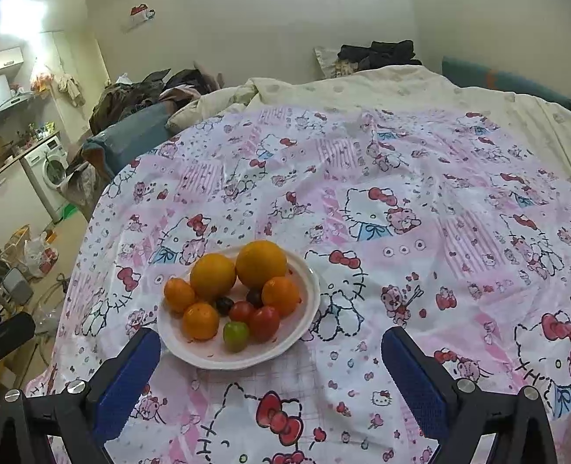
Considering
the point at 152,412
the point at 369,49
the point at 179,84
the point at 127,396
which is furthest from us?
the point at 369,49

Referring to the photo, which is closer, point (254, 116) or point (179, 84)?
point (254, 116)

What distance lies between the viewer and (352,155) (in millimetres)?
546

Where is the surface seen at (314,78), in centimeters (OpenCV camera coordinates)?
(18.6, -94.4, 146.0)

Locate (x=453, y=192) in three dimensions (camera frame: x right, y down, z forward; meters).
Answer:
(0.274, -0.070, 0.376)

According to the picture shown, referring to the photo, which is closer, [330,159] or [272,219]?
[272,219]

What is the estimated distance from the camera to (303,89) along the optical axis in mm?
948

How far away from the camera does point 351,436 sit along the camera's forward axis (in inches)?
6.61

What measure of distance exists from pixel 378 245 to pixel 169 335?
0.285 m

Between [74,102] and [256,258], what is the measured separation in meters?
3.246

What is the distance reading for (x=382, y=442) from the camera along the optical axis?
0.505 feet

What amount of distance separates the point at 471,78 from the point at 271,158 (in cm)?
114.0

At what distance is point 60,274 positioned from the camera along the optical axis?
1.286 metres

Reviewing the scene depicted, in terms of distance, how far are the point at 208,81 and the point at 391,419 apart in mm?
1487

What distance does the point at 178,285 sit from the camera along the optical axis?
29.8 centimetres

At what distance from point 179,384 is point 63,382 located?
17.6 cm

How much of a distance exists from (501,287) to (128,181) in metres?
0.700

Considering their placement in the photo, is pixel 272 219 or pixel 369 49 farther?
pixel 369 49

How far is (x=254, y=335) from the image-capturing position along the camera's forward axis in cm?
27.1

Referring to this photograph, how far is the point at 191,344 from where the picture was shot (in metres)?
0.273

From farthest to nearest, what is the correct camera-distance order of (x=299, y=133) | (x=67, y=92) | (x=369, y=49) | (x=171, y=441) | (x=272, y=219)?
(x=67, y=92) > (x=369, y=49) > (x=299, y=133) > (x=272, y=219) > (x=171, y=441)

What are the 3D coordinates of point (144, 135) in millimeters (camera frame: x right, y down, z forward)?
(-398, -285, 664)

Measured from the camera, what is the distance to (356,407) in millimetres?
185
